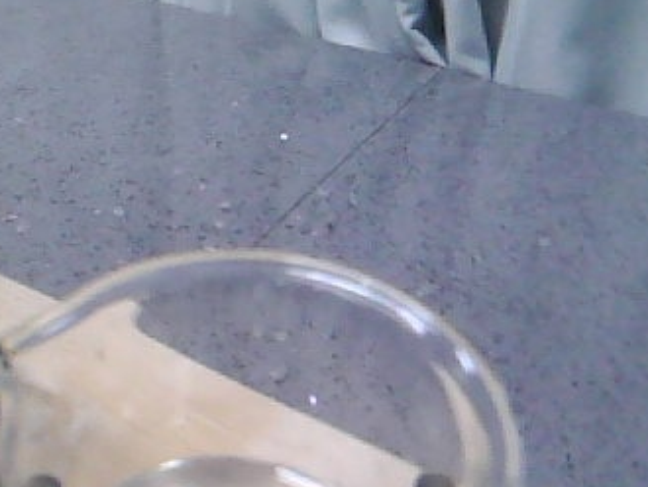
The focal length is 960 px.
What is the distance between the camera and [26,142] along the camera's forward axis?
1.464 ft

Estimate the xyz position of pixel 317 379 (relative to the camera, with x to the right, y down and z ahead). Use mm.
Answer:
(-1, 19, 133)

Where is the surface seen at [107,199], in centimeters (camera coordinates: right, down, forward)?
(-9.3, -1.9, 40.9)

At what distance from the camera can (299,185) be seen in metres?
0.437

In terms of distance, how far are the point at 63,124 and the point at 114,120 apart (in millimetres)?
25

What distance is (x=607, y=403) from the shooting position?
326 millimetres

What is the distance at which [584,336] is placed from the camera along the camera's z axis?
35.7 cm

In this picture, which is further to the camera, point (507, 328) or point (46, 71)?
point (46, 71)

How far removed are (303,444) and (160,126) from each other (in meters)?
0.365

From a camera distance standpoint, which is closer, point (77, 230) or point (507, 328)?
point (507, 328)

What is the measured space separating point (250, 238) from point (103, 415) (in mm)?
282

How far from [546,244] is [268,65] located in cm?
22.0

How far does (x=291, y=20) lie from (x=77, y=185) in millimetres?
242

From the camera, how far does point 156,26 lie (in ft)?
1.967

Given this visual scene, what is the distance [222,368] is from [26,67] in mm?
442

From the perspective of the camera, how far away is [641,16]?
54.3cm

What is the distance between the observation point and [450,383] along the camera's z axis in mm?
154

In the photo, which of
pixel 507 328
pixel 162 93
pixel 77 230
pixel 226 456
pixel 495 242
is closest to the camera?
pixel 226 456

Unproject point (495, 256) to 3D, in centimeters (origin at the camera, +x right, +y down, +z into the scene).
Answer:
(7.0, 0.5, 40.2)

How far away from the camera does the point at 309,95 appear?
0.527 m

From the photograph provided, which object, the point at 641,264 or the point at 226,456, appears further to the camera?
the point at 641,264

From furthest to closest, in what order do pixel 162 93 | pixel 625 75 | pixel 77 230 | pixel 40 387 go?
1. pixel 625 75
2. pixel 162 93
3. pixel 77 230
4. pixel 40 387

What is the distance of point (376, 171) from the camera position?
1.499 ft
